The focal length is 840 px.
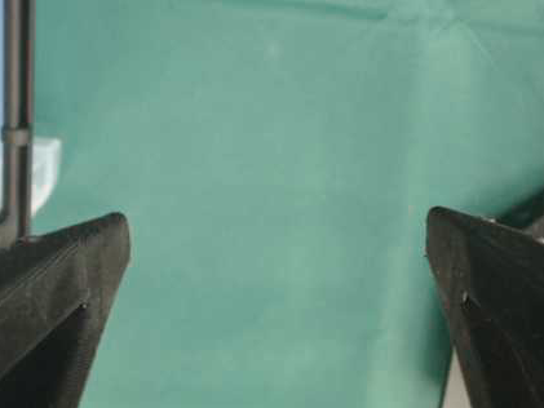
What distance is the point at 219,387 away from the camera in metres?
0.42

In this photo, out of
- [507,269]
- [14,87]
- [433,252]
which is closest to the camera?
[507,269]

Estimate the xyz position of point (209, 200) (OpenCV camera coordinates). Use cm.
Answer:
(-2.9, -0.2, 38.8)

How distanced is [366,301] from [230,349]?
0.07 m

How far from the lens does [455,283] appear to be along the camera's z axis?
14.8 cm

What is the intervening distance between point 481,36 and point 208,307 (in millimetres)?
178

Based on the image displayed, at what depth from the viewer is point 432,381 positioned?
0.42 metres

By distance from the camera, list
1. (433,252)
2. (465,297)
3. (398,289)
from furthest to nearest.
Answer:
(398,289) > (433,252) > (465,297)

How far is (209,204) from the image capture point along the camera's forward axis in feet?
1.28

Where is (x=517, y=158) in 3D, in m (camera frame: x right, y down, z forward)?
(0.111, -0.021, 0.380)

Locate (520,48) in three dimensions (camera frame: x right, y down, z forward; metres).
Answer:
(0.108, -0.068, 0.363)

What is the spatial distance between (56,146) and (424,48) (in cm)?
16.7

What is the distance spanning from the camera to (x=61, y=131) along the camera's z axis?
376mm

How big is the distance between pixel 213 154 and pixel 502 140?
0.427 feet

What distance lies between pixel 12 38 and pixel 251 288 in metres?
0.18

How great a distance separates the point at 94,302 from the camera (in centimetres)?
14.8

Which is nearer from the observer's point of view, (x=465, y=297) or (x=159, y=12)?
(x=465, y=297)

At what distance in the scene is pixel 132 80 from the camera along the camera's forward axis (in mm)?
369

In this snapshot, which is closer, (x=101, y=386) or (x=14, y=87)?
(x=14, y=87)

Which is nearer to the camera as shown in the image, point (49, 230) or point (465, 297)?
point (465, 297)

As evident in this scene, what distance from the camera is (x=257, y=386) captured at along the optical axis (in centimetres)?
42.1

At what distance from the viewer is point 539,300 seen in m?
0.11

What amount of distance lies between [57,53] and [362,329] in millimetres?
192
